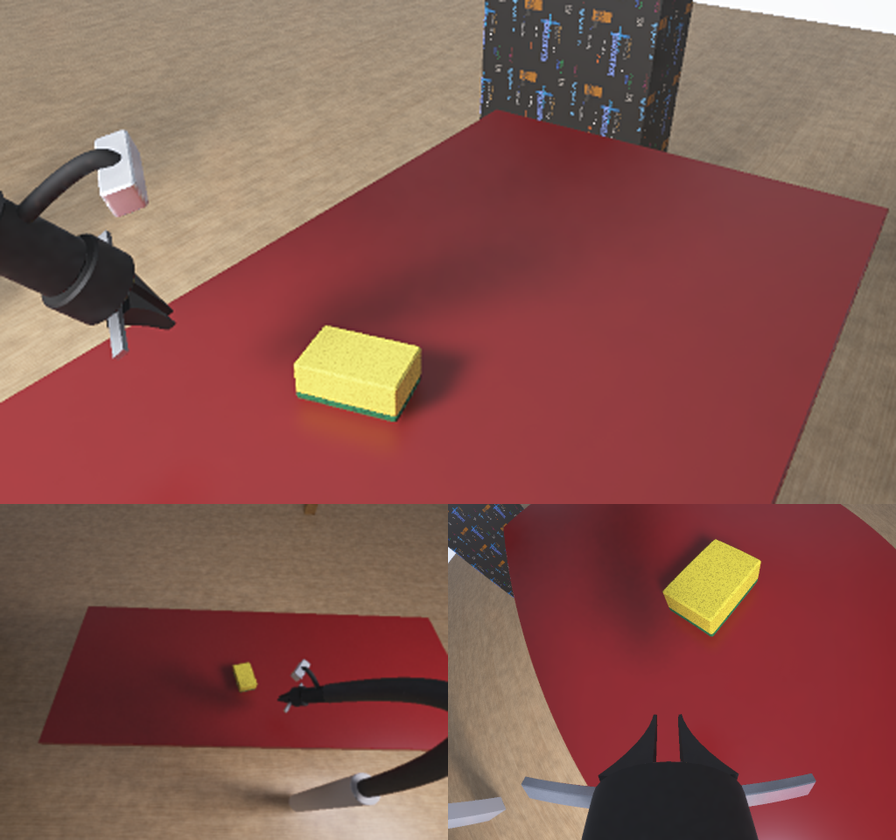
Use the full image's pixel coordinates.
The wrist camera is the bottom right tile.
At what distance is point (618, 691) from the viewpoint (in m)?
0.245

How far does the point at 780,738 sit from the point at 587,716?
20.6 cm

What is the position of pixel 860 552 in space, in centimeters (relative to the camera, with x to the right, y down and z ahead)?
(28.7, -18.2, 23.1)

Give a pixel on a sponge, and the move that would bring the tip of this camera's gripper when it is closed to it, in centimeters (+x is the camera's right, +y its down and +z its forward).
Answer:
(712,586), offset (4.3, -11.4, 7.6)

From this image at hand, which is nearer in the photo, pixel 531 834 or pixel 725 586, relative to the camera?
pixel 725 586

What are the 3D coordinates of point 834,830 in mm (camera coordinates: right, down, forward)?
(171, 166, 157)

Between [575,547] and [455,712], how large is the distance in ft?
6.351

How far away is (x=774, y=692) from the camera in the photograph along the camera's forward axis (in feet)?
0.696

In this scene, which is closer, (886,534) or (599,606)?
(599,606)

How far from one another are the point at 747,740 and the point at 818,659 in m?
0.116

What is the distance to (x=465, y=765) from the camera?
1.112 m

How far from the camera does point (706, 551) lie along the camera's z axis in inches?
9.00

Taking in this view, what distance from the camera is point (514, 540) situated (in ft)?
1.368

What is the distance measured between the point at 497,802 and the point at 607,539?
4.927ft

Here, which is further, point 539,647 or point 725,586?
point 539,647

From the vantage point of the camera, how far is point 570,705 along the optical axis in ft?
0.832

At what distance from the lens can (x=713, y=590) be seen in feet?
0.698

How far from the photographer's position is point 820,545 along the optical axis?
0.807 ft
